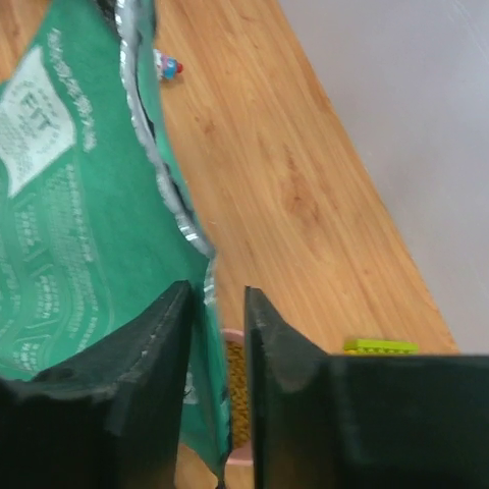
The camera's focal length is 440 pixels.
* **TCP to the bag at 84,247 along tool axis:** 4.5 cm
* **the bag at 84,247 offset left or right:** Left by 6.3 cm
